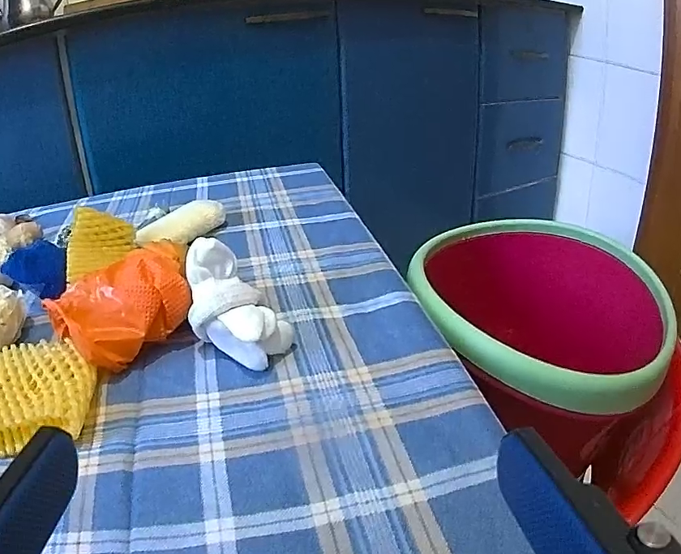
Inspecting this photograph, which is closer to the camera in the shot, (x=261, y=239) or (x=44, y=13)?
(x=261, y=239)

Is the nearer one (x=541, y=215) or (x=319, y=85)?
(x=319, y=85)

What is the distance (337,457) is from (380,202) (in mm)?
840

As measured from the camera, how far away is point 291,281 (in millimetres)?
373

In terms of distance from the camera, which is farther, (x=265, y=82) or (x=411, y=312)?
(x=265, y=82)

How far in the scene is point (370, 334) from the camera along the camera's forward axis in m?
0.32

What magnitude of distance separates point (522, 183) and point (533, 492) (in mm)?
1313

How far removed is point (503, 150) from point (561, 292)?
78.3 centimetres

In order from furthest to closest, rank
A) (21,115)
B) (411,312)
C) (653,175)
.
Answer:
(653,175) → (21,115) → (411,312)

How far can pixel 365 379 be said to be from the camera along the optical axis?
10.98 inches

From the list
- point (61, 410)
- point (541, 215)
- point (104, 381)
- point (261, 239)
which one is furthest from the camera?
point (541, 215)

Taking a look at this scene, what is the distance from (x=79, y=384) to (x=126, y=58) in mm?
575

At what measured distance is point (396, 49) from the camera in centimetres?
88.9

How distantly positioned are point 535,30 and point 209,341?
1176 mm

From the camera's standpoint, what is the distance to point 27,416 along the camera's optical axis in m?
0.22

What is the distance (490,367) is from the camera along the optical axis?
1.036ft

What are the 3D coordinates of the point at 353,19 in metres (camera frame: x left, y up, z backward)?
(-0.032, 0.462, -0.813)

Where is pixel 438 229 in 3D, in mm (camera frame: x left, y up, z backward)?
(-233, 113, -1164)

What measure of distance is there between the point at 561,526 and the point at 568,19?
142.5 cm

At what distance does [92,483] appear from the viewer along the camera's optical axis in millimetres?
209

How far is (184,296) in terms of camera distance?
0.29 m

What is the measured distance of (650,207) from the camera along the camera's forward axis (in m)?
1.05

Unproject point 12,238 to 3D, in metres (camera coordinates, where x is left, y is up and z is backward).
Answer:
(0.336, 0.042, -0.432)
